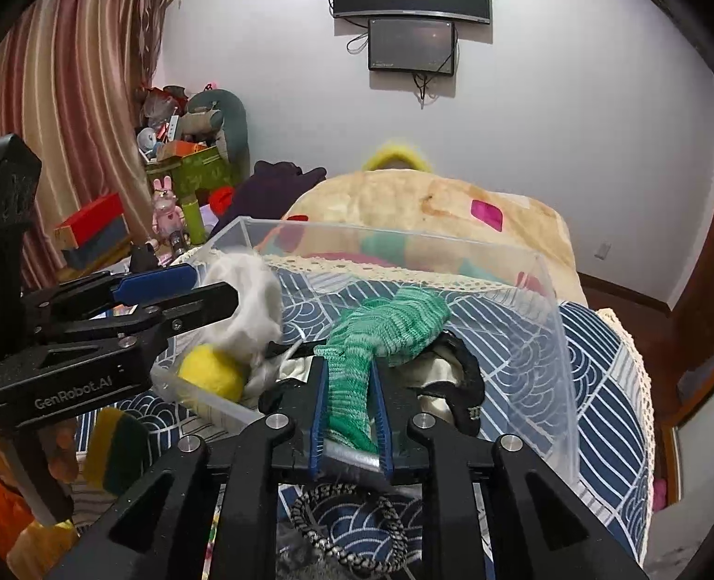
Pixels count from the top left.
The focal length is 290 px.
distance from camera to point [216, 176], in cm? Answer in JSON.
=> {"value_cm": 140.5}
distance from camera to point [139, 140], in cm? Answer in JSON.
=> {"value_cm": 123.6}
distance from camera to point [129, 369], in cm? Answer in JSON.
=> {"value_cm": 6.9}
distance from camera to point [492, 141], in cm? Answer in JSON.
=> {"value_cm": 115.5}
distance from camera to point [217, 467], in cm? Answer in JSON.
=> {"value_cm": 6.1}
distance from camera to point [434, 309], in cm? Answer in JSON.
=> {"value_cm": 16.2}
